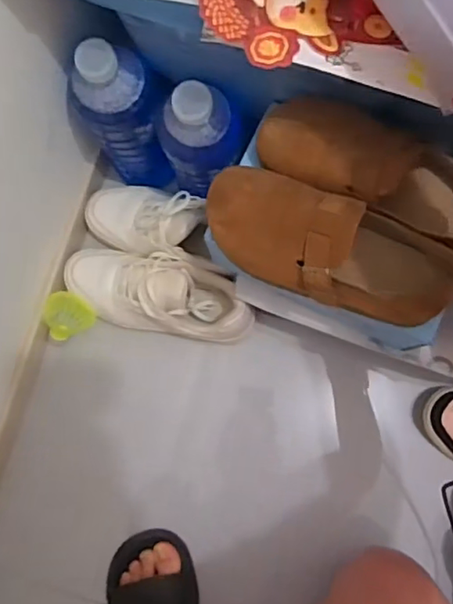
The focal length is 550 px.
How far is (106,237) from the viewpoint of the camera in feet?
2.56

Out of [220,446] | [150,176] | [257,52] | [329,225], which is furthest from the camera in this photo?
[220,446]

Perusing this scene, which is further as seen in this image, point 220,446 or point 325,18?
point 220,446

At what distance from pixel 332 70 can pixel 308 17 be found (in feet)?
0.15

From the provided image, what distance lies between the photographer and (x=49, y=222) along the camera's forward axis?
28.37 inches

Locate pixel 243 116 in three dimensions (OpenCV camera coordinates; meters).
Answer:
(0.019, -0.200, 0.613)

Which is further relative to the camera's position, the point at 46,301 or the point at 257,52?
the point at 46,301

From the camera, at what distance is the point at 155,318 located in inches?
27.96

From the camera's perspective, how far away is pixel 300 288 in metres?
0.53

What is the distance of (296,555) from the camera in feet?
2.42

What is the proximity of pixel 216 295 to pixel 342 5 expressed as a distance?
15.51 inches

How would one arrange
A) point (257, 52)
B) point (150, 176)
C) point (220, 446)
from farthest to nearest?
point (220, 446)
point (150, 176)
point (257, 52)

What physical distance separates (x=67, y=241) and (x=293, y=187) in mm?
376

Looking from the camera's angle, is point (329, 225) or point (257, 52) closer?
point (257, 52)

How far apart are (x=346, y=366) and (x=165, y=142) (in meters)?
0.73

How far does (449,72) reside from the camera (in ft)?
1.21

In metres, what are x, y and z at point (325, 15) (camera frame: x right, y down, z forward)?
(0.080, -0.229, 0.454)

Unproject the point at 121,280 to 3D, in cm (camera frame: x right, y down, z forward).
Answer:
(-13.8, -2.8, 74.0)

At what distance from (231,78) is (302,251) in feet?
0.69

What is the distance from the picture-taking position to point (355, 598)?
593 millimetres

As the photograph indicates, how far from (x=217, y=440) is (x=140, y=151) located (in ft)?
2.87

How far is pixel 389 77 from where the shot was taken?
44.1 cm

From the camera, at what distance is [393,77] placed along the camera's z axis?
0.44 metres
